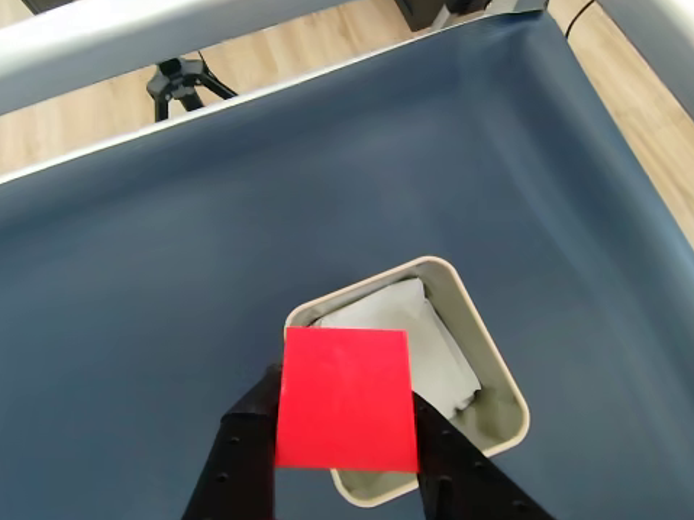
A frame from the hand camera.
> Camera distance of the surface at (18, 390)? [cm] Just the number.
20.8
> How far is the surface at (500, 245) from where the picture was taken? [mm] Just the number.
246
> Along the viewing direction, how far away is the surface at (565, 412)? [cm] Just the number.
22.6
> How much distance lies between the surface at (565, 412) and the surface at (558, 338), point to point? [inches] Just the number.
1.7
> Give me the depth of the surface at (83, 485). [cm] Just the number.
20.1
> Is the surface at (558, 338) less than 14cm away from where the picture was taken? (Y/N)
N
